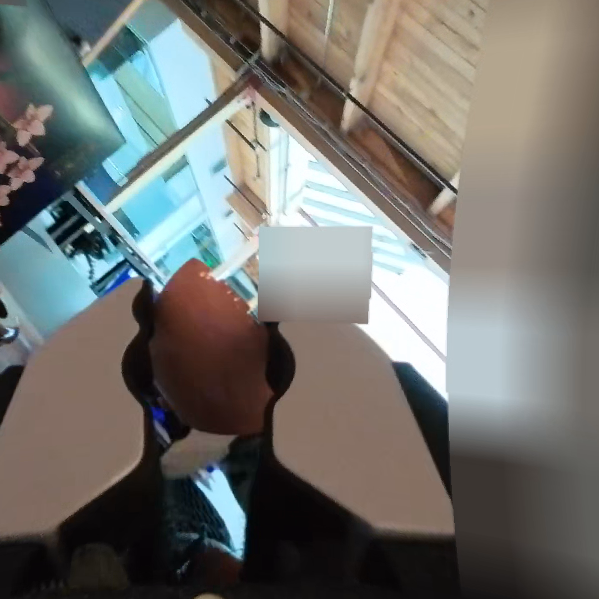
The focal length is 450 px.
**What's the camera's distance to point (295, 60)? Tell me briefly.**
About 5051 mm from the camera.

**Determine the distance from point (63, 562) to point (295, 60). Tell me briefly.**
~5648 mm

**What depth does the camera see point (58, 175) at? Answer in a sentence.**
I'd say 385 mm.

**what is distance of point (157, 371) to the camera
Tell me briefly.**
Roughly 125 mm from the viewpoint.

**Could you estimate how much farther point (28, 235) is from the camera than point (63, 562)? Answer in a sentence.**
Point (28, 235) is 633 mm farther back.

**whats closer to the camera point (267, 55) or point (401, 76)
Answer in a sentence.**
The nearer one is point (401, 76).

